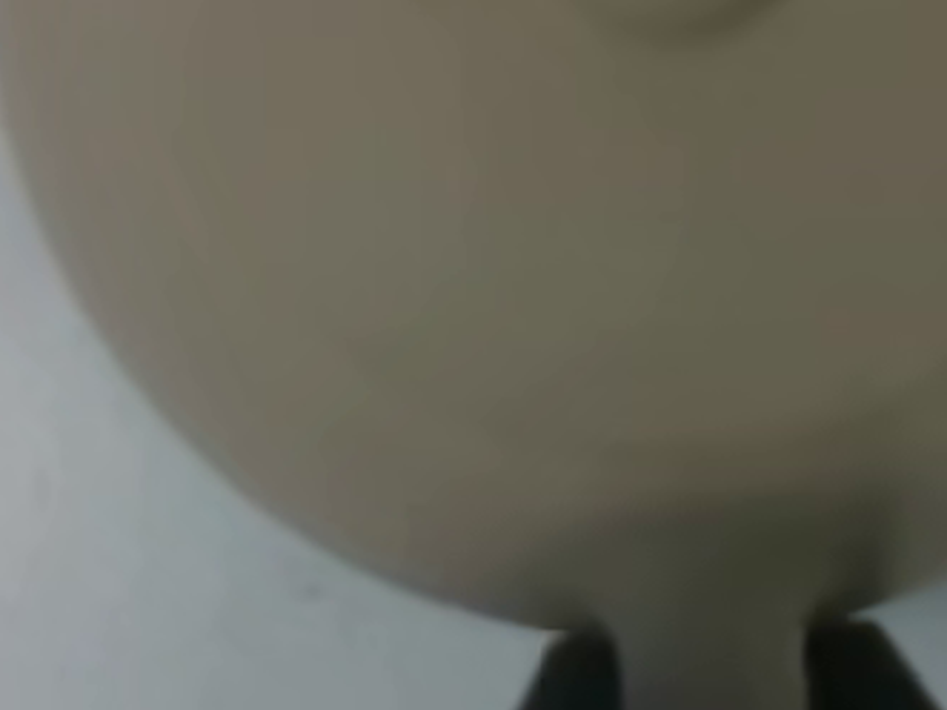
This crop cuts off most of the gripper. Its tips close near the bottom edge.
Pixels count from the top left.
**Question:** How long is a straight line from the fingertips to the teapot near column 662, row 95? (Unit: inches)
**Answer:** approx. 2.0 in

